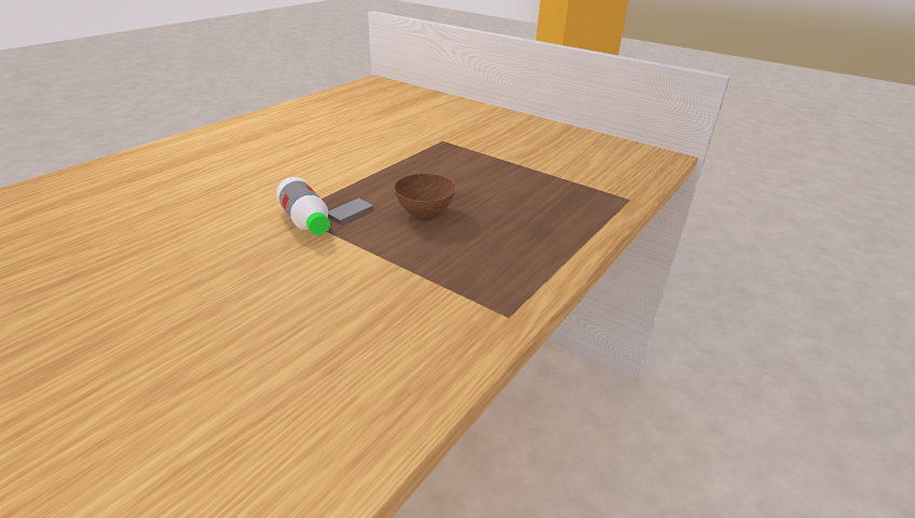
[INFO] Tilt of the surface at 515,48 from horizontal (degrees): 90
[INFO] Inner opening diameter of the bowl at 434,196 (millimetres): 90
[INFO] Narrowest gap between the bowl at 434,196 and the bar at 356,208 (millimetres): 47
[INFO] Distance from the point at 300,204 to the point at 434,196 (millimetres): 209
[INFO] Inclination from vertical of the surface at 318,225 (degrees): 0
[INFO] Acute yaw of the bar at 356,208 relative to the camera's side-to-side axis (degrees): 49
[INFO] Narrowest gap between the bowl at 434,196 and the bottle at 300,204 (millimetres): 101
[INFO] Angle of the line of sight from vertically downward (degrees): 56
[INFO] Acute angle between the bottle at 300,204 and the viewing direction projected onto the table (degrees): 33
